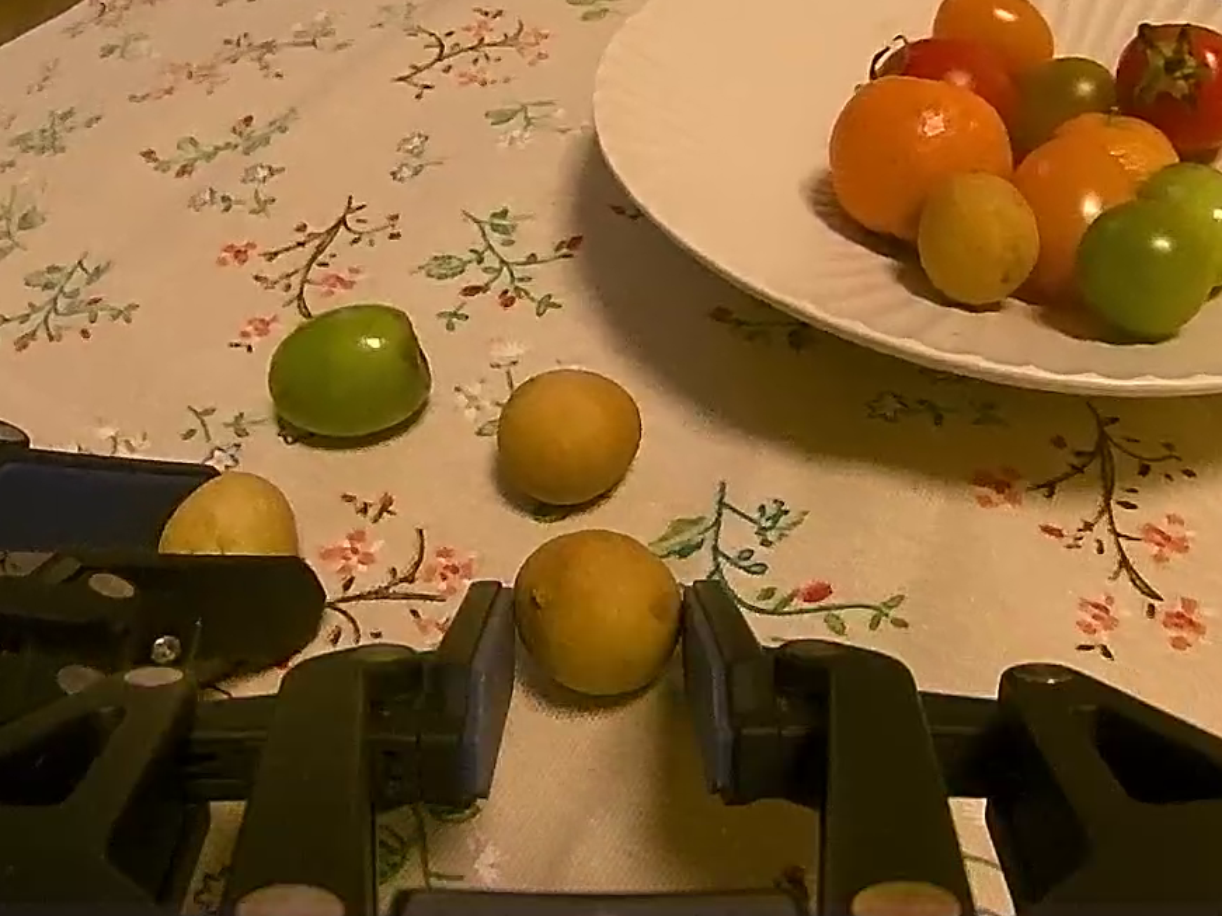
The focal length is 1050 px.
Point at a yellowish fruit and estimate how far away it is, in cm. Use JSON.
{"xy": [599, 603], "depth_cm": 14.4}
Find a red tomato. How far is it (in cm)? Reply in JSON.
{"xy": [1183, 79], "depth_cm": 22.3}
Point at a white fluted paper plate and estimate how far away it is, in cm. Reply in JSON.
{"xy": [724, 84], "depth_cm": 27.1}
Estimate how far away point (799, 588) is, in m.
0.18
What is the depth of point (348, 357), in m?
0.21
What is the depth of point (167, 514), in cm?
17.9
